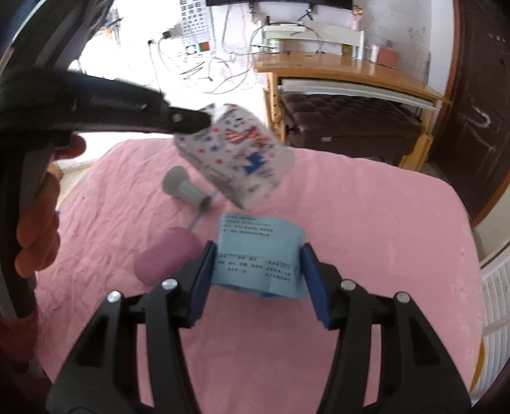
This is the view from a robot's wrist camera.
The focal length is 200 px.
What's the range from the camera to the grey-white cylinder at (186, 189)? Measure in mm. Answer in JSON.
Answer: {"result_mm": 172}
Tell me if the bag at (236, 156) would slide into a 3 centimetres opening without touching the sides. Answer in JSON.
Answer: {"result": false}
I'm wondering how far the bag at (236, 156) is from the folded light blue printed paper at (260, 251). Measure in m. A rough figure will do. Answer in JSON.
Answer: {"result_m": 0.06}
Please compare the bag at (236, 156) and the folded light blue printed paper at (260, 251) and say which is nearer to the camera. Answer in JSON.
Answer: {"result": "folded light blue printed paper"}
